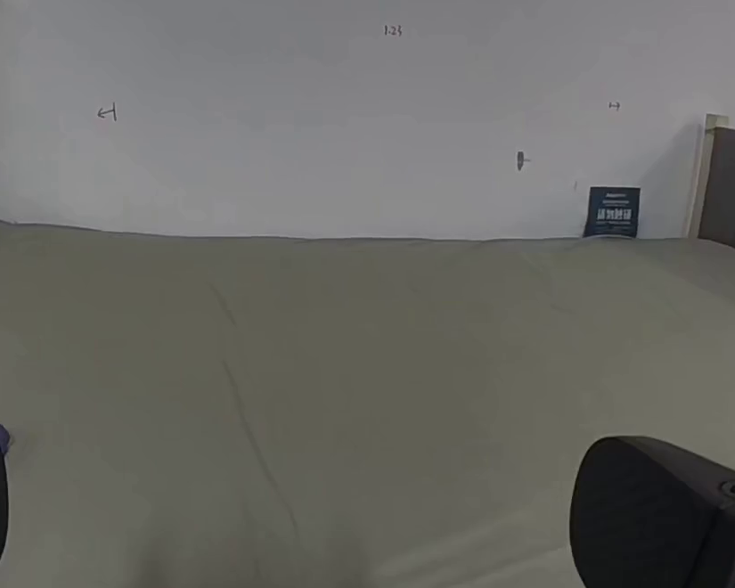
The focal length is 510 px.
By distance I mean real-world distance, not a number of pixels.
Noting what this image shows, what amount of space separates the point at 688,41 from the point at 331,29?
101.7cm

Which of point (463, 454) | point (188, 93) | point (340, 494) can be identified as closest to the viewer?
point (340, 494)

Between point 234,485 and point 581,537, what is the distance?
386mm

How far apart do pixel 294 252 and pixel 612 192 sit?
2.854 ft

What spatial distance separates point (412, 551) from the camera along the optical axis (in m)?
0.38

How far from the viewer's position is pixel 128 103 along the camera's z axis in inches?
38.17

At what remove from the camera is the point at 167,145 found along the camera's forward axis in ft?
3.36

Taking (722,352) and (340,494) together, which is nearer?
(340,494)

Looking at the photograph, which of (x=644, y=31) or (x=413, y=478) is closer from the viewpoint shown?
(x=413, y=478)

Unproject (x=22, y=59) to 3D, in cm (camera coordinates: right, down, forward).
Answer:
(-78.3, -51.3, 87.7)

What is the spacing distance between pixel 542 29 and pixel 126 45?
973 mm

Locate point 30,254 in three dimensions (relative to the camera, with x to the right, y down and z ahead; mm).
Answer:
(-647, -54, 831)

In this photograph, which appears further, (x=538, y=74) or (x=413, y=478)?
(x=538, y=74)

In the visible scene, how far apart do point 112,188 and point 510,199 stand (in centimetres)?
95.4

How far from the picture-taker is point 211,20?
930 mm

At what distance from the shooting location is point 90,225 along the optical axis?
1.06m

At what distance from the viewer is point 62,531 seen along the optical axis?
13.07 inches

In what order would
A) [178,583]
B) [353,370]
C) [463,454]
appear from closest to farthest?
[178,583], [463,454], [353,370]

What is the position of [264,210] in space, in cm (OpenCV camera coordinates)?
(-23.4, -18.7, 111.9)

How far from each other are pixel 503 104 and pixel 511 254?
0.36 meters

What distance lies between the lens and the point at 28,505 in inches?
13.52

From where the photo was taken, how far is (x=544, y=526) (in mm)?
402

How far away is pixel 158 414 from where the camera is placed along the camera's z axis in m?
0.49
